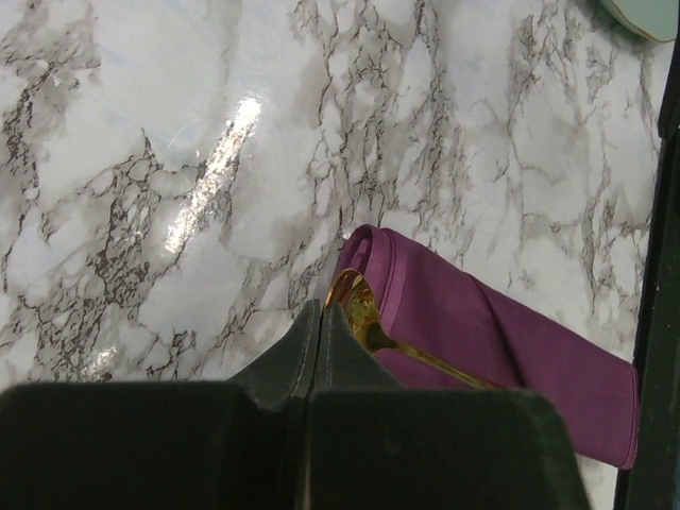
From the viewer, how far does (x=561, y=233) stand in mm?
351

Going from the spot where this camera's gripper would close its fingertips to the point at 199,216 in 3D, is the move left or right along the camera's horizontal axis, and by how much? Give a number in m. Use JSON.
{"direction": "left", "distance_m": 0.071}

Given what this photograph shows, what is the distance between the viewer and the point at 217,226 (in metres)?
0.228

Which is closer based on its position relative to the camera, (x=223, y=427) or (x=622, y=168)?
(x=223, y=427)

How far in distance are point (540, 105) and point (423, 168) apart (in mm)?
154

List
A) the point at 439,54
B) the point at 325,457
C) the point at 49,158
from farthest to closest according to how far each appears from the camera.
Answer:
the point at 439,54 > the point at 49,158 > the point at 325,457

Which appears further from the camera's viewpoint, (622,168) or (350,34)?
(622,168)

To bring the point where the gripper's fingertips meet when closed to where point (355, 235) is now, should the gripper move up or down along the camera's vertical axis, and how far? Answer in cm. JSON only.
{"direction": "up", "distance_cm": 3.4}

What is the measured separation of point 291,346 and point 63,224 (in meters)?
0.160

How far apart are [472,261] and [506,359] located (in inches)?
2.82

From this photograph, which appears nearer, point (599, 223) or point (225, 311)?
point (225, 311)

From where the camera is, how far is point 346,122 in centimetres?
27.6

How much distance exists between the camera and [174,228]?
8.59 inches

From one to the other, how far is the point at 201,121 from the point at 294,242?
86 mm

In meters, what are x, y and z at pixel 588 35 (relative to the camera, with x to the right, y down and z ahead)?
(0.250, -0.229, 0.419)

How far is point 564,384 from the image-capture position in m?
0.295

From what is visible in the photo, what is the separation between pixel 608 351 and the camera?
0.354m

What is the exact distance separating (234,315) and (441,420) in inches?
8.06

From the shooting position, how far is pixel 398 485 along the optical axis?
2.9 cm

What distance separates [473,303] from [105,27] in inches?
10.51

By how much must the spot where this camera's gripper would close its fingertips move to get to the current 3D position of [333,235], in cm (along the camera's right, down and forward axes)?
(0.0, -3.4, 10.9)

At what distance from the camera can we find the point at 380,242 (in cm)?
23.3

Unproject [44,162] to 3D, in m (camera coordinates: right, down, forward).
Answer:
(-0.143, -0.047, 0.197)

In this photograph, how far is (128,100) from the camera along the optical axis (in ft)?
0.716

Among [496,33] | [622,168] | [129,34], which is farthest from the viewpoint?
[622,168]

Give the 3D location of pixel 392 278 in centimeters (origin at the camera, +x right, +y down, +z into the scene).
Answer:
(2.7, 1.0, 23.0)

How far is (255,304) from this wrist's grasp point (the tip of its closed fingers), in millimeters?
92
